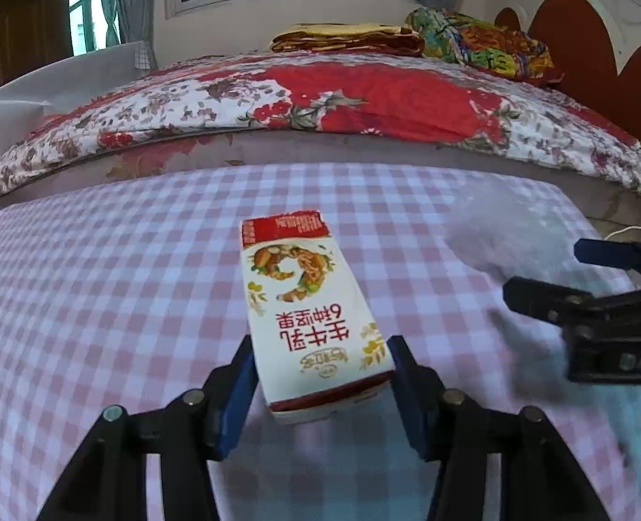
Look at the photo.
Q: How far off is the carton at column 304, row 312 from whoever took this picture? Tell me briefly.
A: Approximately 117 millimeters.
Q: From the viewpoint of this shot, is the checked worktop at column 95, row 278 under 98 millimeters away? Yes or no?
A: no
Q: Can you tell how far point column 330, row 251 is from the camera? Tell me briefly.
A: Roughly 144 millimeters from the viewpoint.
Q: Is point column 189, row 311 further back in the scene than point column 262, row 304? Yes or no?
A: yes
Q: Can you tell how much farther the camera is from point column 285, row 128 than from point column 241, row 441? Tell me briefly.
A: 186 millimeters more distance.
Q: Depth of point column 318, row 220 from the viewer? Tell me briefly.
A: It's about 162 millimeters away.
Q: Give me the depth of point column 99, row 292. Tell me briefly.
A: 176 millimeters from the camera.
Q: For the log: distance between the carton at column 304, row 312 and the checked worktop at column 95, row 278? Tell me briefly.
A: They're about 196 millimeters apart.
